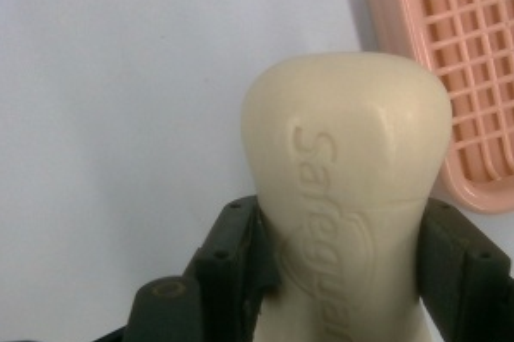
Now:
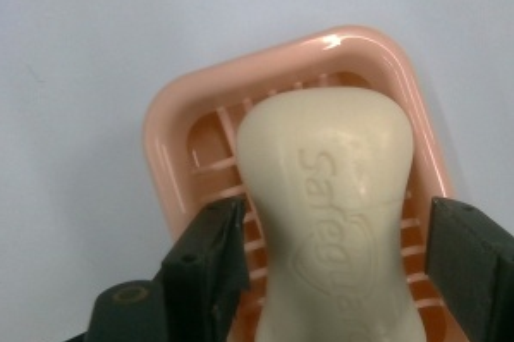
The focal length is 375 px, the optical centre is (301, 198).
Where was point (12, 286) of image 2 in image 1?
[224, 87]
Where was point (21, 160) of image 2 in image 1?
out of view
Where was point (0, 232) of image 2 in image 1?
[215, 37]
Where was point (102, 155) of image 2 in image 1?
out of view
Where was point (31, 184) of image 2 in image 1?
out of view
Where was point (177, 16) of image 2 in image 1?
out of view
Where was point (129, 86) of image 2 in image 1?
out of view
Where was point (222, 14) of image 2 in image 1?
out of view
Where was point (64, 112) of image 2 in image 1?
out of view
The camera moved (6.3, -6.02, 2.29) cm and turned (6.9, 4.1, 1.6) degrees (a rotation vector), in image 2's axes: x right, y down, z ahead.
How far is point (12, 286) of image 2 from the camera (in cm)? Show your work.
In image 1: (224, 87)
Lens distortion: small
Corrected for the turn = (224, 87) rotated by (-6.9, -4.1, -1.6) degrees = (196, 136)
Shift in x = 196 - 12 = 184 px
Pixels from centre = 196 - 301 = -105 px
Depth = (focal length × move right - pixels from centre × move ahead) / shift = (375 × 6.3 - (-105) × 2.29) / 184 = (2362.5 - (-240.45)) / 184 = 2602.95 / 184 = 14.1 cm
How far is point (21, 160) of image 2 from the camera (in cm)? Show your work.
In image 1: out of view, so can't triangulate
Depth by eye ≈ 13.7 cm
